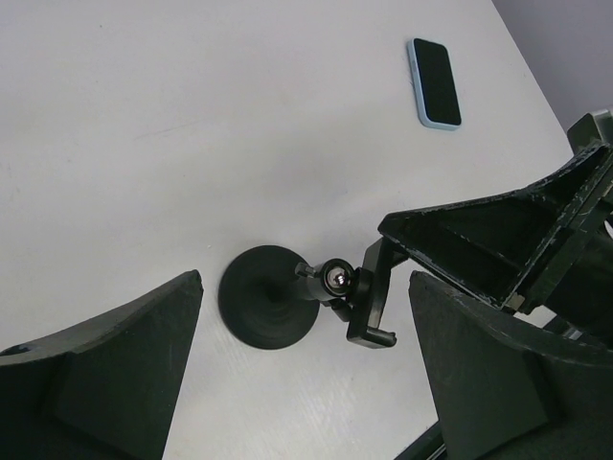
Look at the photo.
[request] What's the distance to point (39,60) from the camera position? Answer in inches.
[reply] 15.1 inches
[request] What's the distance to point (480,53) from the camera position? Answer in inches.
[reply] 25.3 inches
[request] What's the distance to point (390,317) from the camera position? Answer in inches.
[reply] 18.2 inches
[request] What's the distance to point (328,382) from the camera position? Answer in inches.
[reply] 16.3 inches
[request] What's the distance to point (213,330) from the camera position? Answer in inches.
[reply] 15.1 inches
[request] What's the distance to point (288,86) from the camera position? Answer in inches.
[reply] 19.2 inches
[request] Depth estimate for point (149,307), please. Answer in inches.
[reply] 4.1 inches
